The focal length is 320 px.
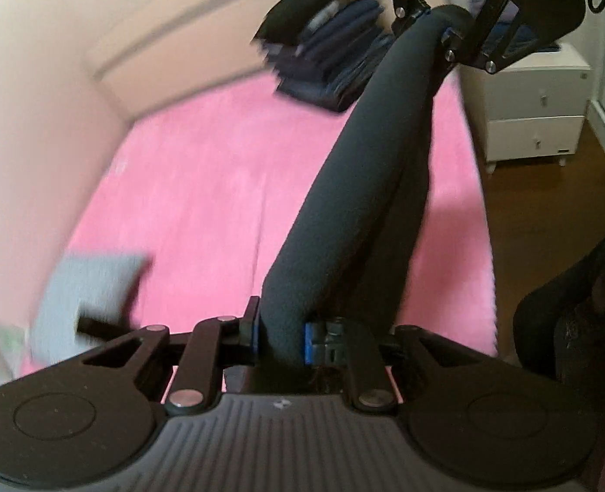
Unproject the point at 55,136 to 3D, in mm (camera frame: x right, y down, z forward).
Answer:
(-1040, -457, 1025)

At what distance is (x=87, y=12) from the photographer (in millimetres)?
895

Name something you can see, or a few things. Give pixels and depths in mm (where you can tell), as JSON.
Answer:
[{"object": "white drawer cabinet", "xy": [535, 110]}, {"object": "pink bed", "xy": [200, 176], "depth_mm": 934}, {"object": "black garment", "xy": [366, 176]}, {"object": "wooden floor", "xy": [548, 210]}]

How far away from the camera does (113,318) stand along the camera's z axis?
711 millimetres

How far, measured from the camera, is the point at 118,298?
0.73m

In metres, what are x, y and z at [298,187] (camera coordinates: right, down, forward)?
(-0.009, -0.135, 0.743)

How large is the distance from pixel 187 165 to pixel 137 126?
711 millimetres

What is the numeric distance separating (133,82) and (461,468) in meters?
1.61

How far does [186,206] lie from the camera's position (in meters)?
0.88

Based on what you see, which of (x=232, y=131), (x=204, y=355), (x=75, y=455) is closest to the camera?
(x=75, y=455)

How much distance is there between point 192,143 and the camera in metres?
1.06

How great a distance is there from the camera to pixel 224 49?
104.2 centimetres

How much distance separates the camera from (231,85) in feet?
3.86

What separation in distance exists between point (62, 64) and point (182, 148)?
794 millimetres

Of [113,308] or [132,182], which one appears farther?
[132,182]

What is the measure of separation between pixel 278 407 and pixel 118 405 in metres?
0.04

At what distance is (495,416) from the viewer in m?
0.05

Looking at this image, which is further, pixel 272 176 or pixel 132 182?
pixel 132 182
